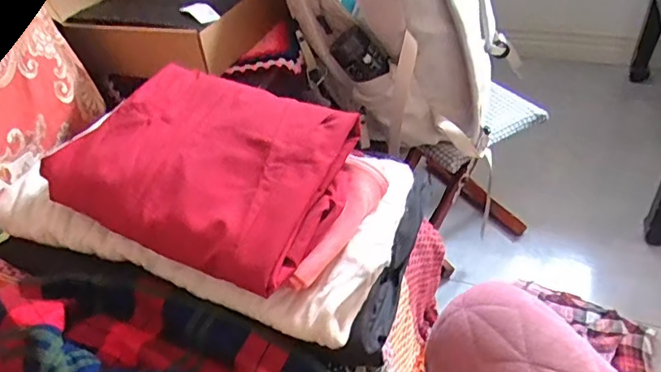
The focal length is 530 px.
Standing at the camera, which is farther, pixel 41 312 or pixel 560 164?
pixel 560 164

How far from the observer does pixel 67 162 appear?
1.982ft

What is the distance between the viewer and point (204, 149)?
0.590 metres

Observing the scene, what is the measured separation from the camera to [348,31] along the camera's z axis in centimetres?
88.5

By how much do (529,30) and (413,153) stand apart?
4.191 ft

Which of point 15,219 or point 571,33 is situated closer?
point 15,219

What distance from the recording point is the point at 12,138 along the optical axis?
2.514ft

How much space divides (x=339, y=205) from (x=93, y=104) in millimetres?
549

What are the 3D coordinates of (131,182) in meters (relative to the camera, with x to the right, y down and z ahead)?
(-0.215, -0.004, 0.574)

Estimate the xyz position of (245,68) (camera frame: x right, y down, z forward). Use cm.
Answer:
(-14.3, -19.7, 89.4)

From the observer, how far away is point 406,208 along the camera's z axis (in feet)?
2.140

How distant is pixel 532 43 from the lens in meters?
2.075

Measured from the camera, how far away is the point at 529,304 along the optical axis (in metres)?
0.471

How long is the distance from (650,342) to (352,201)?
74.0 cm

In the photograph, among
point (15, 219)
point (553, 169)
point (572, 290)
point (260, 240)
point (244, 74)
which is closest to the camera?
point (260, 240)

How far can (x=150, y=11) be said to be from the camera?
88.4cm

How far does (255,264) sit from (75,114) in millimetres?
529

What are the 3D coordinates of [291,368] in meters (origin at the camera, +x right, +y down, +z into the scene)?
(-0.038, 0.178, 0.519)

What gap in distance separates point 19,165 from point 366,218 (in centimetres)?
54.3

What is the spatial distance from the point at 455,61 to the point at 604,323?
570 millimetres

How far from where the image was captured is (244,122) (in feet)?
1.979

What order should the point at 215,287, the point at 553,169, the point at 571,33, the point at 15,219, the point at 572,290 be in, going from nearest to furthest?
the point at 215,287 < the point at 15,219 < the point at 572,290 < the point at 553,169 < the point at 571,33
